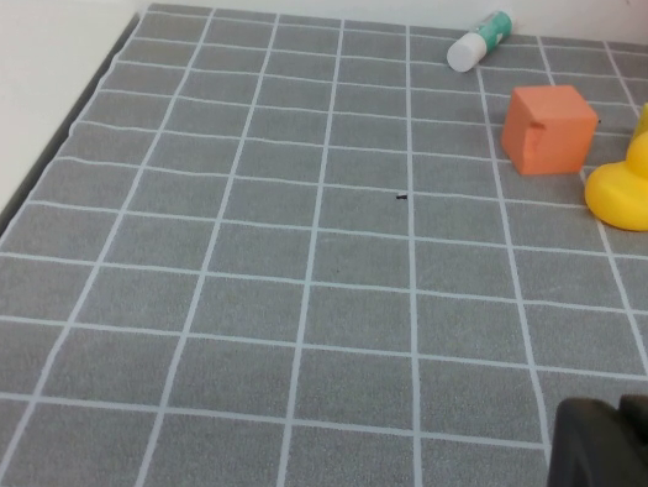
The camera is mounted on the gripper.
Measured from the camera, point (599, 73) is 0.54 m away.
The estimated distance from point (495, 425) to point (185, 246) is 0.17 m.
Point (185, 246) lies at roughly 0.37 m from the camera.
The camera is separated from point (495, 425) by 0.29 m.
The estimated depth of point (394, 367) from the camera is 0.31 m.
